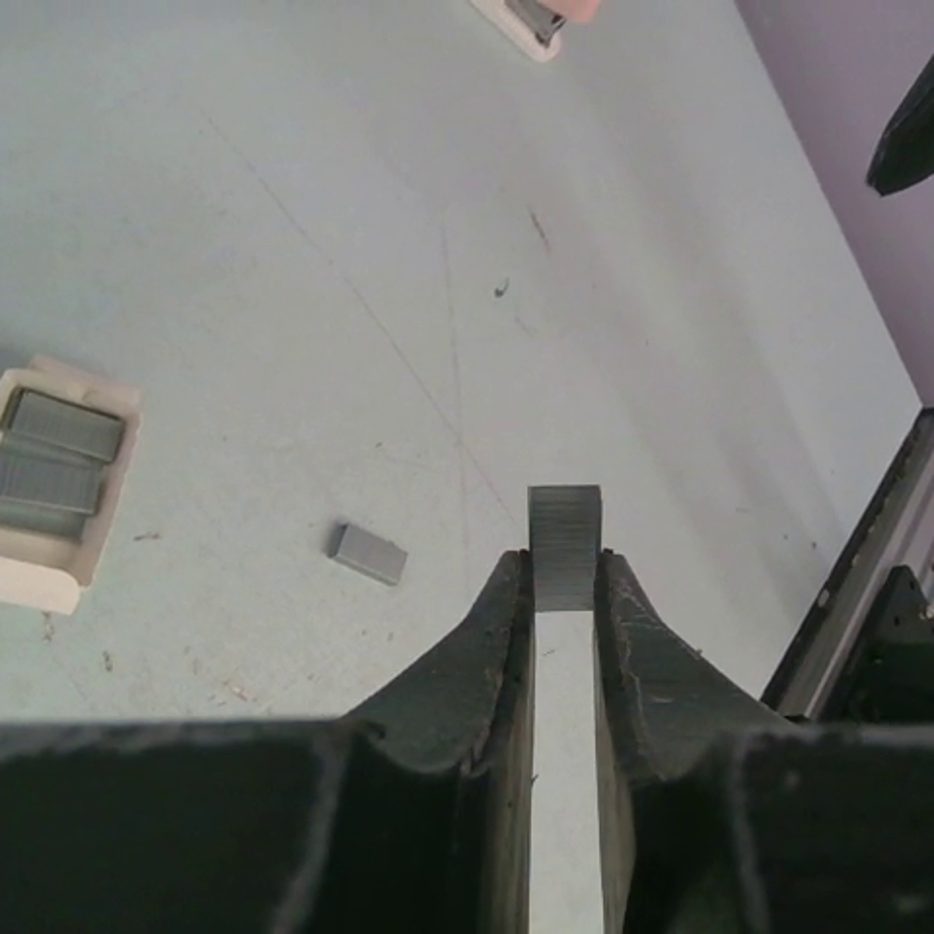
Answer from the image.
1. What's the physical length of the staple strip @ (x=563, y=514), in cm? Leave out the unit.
2.1
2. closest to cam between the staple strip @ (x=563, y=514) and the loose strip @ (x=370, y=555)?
staple strip
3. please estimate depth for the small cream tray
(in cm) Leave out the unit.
20.8
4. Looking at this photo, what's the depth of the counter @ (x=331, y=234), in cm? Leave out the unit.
31.9
